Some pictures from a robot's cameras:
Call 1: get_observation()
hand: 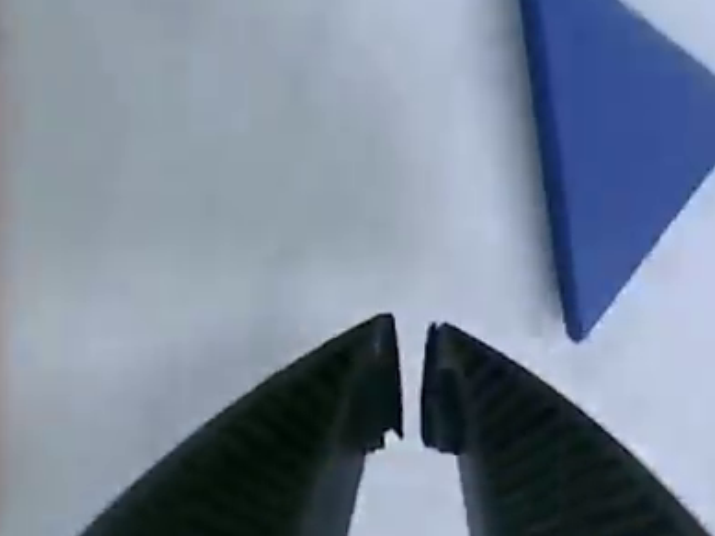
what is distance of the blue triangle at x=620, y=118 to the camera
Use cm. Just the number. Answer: 12.8
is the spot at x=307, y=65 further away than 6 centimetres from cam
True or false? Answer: true
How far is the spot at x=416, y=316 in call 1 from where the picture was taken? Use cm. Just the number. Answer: 14.5
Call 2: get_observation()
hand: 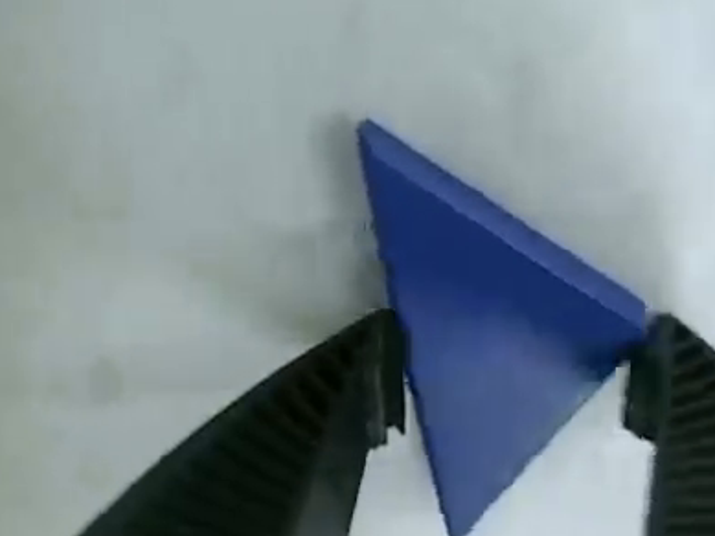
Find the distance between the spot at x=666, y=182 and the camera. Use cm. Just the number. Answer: 10.5
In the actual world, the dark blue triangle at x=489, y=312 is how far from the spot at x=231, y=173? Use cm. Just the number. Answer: 4.0
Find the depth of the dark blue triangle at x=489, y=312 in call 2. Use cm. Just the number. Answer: 11.3
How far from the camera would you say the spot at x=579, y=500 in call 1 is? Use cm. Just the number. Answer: 9.1
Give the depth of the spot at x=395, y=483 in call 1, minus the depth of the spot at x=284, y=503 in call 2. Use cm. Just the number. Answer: 6.0
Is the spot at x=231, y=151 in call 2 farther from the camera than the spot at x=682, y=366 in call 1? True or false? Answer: false
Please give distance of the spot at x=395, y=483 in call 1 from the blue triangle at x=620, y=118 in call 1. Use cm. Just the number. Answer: 7.6
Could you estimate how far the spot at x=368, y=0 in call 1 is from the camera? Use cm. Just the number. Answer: 13.3
